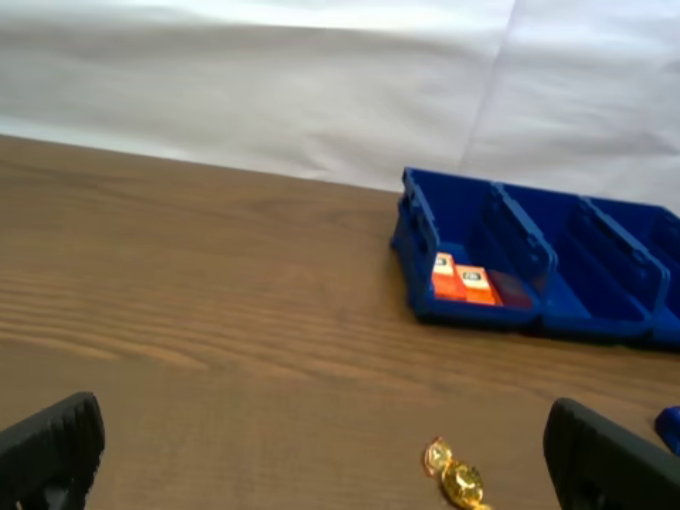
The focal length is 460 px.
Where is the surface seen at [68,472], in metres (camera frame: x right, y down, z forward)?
(-0.054, 0.043, 0.087)

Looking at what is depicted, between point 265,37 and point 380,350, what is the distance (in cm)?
37.3

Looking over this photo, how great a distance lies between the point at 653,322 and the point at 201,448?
1.224ft

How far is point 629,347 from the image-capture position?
0.43 meters

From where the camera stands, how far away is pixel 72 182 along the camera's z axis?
495 millimetres

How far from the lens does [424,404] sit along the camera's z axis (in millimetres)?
324

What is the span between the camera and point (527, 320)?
1.270 ft

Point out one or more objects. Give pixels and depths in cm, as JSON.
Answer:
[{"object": "tray", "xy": [580, 269], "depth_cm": 47.6}, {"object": "white backdrop", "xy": [295, 71], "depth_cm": 53.3}, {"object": "orange boxes", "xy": [466, 278], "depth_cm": 40.9}, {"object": "gold candy", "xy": [455, 475], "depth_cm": 27.0}]

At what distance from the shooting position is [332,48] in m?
0.52

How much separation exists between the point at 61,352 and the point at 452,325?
30.6cm

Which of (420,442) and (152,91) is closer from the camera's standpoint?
(420,442)

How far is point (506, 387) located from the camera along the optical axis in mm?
353

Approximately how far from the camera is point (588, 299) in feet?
1.50

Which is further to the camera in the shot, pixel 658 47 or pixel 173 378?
pixel 658 47

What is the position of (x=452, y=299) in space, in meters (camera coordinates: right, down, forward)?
(0.091, 0.036, 0.378)

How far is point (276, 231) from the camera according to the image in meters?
0.49

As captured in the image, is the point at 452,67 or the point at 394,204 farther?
the point at 394,204
